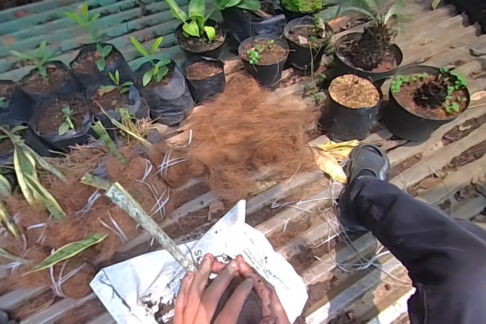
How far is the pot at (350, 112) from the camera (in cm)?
86.3
